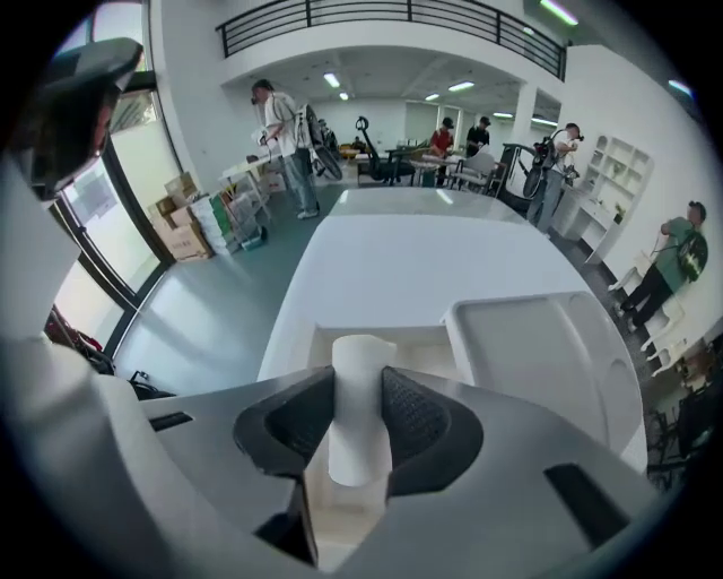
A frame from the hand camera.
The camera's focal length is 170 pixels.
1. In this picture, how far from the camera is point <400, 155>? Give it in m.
Roughly 1.597 m
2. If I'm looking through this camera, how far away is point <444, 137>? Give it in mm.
Roughly 1990 mm
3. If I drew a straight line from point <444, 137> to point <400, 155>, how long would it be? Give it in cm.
Roughly 127.4 cm
